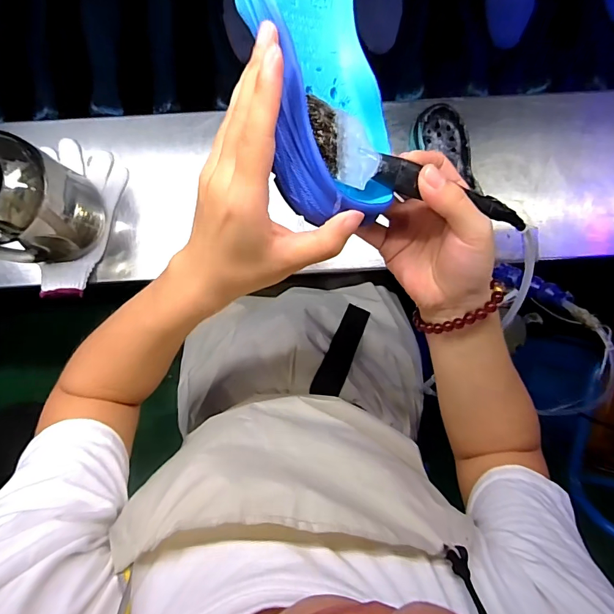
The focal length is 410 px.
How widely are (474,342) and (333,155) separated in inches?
6.92

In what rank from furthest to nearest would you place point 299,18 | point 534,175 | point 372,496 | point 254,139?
point 534,175
point 372,496
point 299,18
point 254,139

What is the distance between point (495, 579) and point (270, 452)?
150mm

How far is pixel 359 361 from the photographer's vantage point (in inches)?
19.81

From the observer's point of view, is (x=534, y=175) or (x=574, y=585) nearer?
(x=574, y=585)

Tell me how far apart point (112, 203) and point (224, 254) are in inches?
16.18

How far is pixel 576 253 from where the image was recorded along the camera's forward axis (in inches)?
23.34

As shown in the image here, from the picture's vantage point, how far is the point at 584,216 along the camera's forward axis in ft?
1.962

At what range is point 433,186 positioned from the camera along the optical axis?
24.3cm

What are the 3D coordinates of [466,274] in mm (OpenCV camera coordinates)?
(103, -21, 265)

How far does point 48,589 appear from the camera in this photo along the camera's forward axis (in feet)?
0.640

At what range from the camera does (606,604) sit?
0.207m

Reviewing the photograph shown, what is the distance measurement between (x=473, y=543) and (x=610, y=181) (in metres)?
0.596

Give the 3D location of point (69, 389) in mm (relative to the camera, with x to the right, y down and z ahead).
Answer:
(-189, 66, 327)

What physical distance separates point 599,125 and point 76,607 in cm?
78.0

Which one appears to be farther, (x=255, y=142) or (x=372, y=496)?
(x=372, y=496)

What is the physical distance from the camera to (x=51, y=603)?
0.623ft

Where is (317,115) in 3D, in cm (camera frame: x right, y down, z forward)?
(0.5, -10.3, 22.2)

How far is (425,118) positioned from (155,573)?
1.861 feet

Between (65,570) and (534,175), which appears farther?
(534,175)

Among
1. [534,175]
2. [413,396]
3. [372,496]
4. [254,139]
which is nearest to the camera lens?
[254,139]

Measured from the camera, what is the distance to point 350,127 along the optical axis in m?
0.230

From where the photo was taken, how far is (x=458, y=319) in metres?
0.292
